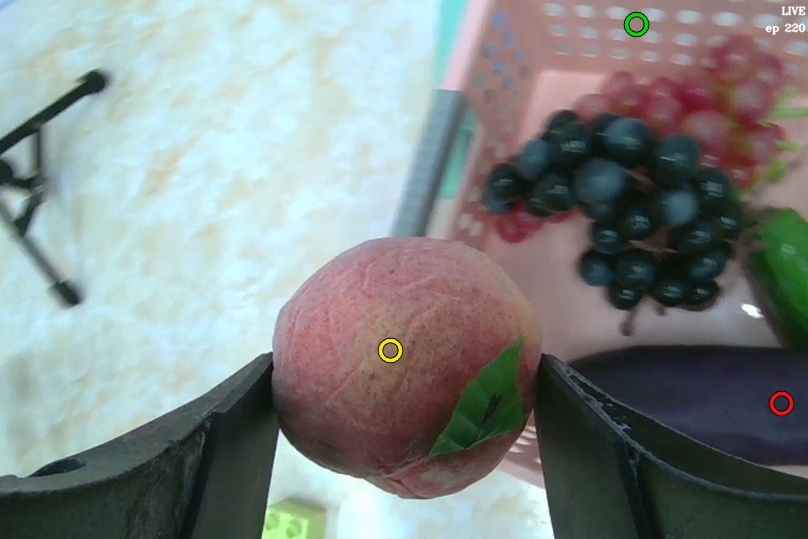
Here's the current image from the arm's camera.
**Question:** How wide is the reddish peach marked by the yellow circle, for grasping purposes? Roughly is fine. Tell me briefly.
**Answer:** Somewhere near 3 inches.

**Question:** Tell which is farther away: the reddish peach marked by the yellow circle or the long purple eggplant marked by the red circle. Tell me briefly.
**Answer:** The long purple eggplant is further.

